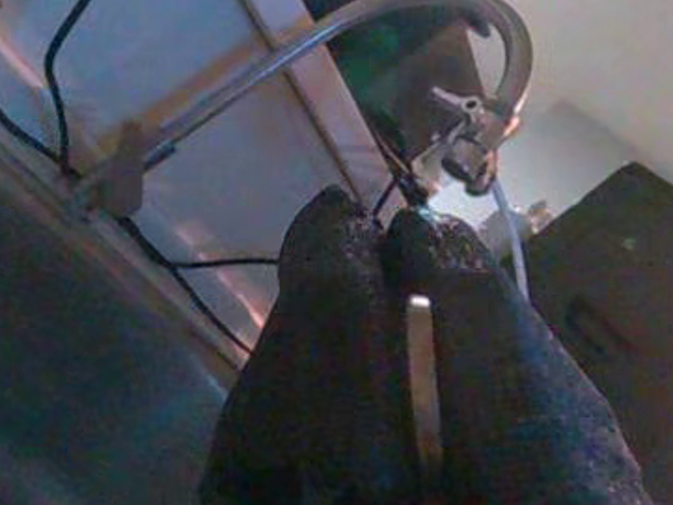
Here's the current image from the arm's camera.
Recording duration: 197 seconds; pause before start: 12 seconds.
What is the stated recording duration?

197 seconds

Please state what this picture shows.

The picture shows two dark gripper fingers pointing toward a curved metal pipe with a valve-like fitting at its end, with black cables and pale panels nearby.

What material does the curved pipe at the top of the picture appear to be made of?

Shiny metal

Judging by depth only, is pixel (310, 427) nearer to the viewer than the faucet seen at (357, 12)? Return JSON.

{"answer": true}

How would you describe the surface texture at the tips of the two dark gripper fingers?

The tips have a rough, speckled texture with small glints of light.

